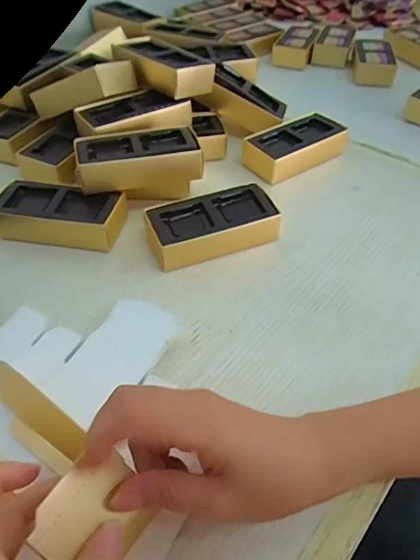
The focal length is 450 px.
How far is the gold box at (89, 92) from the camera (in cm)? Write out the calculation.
Endpoints: (33, 104), (134, 70)
Actual span ≈ 12.0 cm
Span in the image = √((134 - 33)² + (104 - 70)²) = 107 px
Distance from the camera = focal length × actual span / span in the image = 450 × 12.0 / 107 = 50.5 cm
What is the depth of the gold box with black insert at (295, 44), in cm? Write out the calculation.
Endpoints: (272, 64), (319, 28)
Actual span ≈ 9.8 cm
Span in the image = √((319 - 272)² + (64 - 28)²) = 59 px
Distance from the camera = focal length × actual span / span in the image = 450 × 9.8 / 59 = 74.7 cm
